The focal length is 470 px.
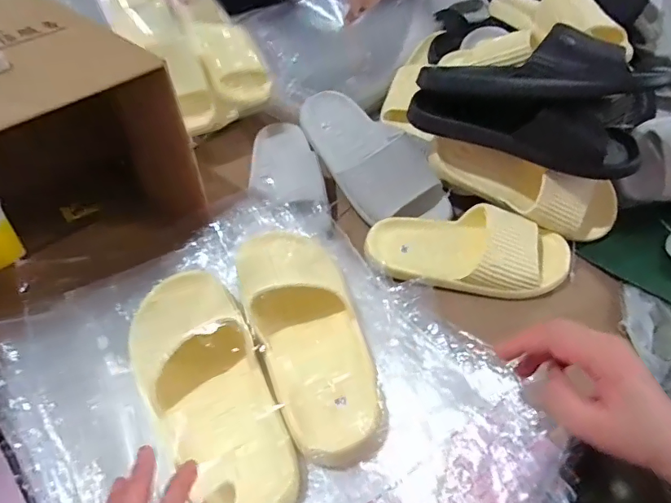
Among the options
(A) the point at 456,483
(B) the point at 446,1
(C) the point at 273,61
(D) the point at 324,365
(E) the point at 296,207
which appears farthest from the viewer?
(B) the point at 446,1

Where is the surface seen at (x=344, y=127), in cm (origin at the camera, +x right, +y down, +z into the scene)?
(1.4, -17.7, 67.5)

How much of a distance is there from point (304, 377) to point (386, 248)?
225 millimetres

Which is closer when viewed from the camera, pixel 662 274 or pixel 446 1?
pixel 662 274

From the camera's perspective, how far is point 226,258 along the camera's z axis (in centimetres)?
55.1

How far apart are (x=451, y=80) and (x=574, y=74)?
140mm

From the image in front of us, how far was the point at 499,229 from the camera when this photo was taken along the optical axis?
21.80 inches

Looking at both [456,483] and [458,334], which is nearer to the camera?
[456,483]

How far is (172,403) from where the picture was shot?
406mm

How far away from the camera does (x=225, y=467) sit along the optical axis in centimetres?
38.7

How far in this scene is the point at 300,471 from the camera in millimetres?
389

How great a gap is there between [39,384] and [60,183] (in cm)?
33.9

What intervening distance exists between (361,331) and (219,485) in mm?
185

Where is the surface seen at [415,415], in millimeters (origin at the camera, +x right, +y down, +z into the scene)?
(72, 147, 418)

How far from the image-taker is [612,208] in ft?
1.952

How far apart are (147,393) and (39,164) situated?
0.398 meters

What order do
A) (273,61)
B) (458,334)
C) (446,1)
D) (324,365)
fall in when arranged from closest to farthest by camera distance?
(324,365) < (458,334) < (273,61) < (446,1)

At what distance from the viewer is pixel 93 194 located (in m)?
0.693

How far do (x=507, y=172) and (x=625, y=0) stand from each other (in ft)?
1.143

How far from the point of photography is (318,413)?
413 mm

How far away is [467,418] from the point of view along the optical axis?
15.96 inches

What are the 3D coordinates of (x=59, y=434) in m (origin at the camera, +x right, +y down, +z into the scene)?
(-0.225, 0.150, 0.405)
